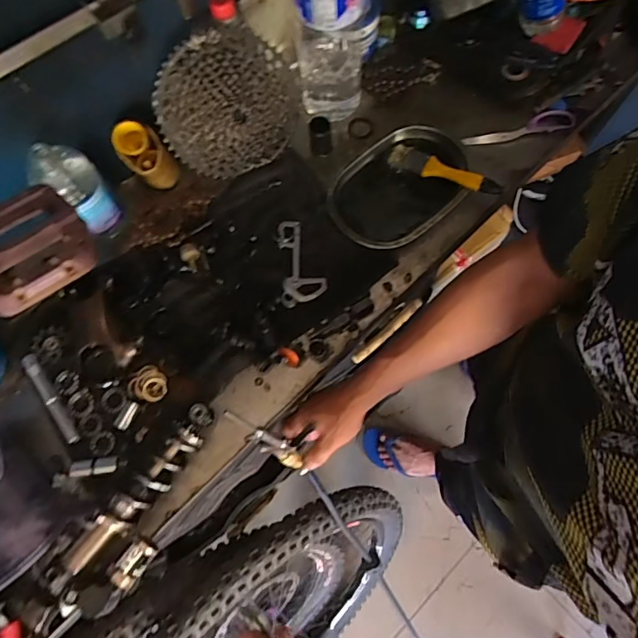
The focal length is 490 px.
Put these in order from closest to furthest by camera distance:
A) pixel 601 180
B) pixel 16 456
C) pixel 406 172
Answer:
1. pixel 601 180
2. pixel 16 456
3. pixel 406 172

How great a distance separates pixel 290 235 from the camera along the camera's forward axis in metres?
0.684

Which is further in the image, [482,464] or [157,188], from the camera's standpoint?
[157,188]

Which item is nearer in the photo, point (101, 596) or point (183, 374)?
point (101, 596)

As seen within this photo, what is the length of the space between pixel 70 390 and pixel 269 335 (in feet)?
0.872

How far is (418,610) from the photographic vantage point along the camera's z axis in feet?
4.271

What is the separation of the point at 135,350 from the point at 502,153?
0.585 m

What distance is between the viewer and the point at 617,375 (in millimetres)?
273

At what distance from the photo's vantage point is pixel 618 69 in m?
0.706

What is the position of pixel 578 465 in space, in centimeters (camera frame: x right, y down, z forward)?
(24.4, 13.6, 46.1)

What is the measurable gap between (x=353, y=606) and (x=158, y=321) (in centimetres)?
95.0

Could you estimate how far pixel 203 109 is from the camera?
0.631 metres

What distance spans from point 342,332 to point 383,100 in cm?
38.8

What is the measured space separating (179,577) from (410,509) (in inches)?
29.28

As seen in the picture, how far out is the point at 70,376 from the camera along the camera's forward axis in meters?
0.648

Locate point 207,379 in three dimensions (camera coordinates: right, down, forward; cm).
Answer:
(-14.1, 7.5, 64.0)

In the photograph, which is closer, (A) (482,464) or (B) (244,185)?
(A) (482,464)

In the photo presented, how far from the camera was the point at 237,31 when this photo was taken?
0.610m

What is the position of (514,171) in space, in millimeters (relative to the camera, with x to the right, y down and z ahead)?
(286, -216, 687)

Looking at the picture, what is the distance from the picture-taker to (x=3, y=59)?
0.486 meters

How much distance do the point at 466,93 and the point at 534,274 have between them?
428 millimetres

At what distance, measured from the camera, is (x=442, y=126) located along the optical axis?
0.709 metres

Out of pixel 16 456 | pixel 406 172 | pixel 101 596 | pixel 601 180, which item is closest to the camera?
pixel 601 180
